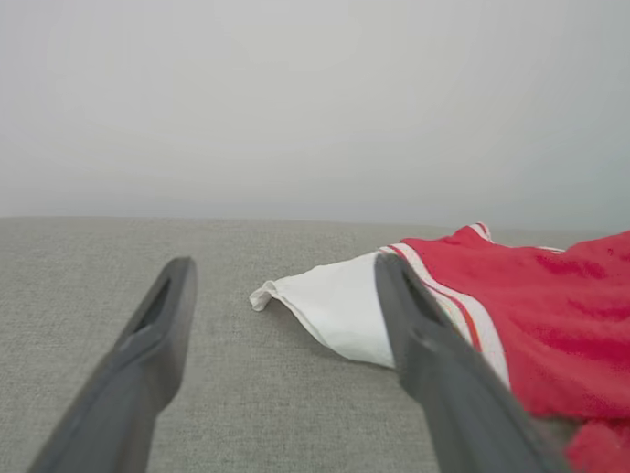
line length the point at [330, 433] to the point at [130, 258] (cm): 19.8
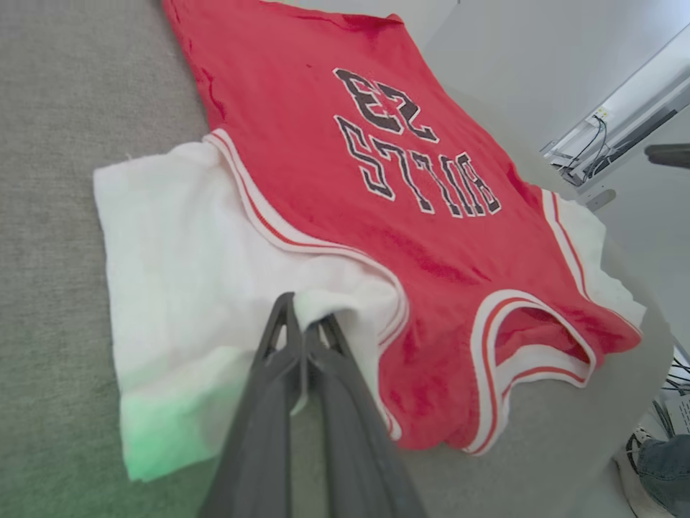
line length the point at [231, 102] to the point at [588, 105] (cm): 157.2
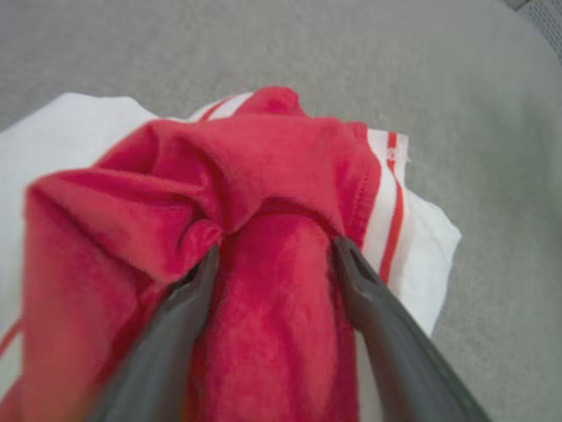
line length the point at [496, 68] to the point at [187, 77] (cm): 27.0
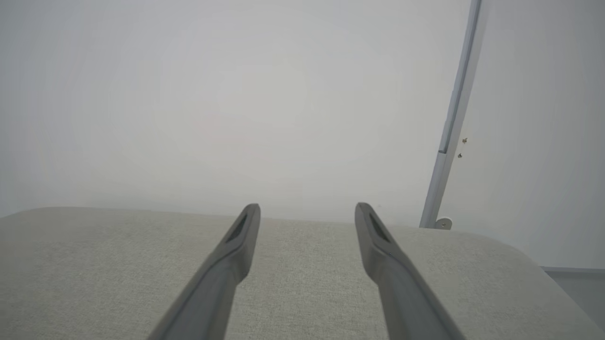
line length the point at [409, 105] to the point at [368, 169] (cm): 16.6
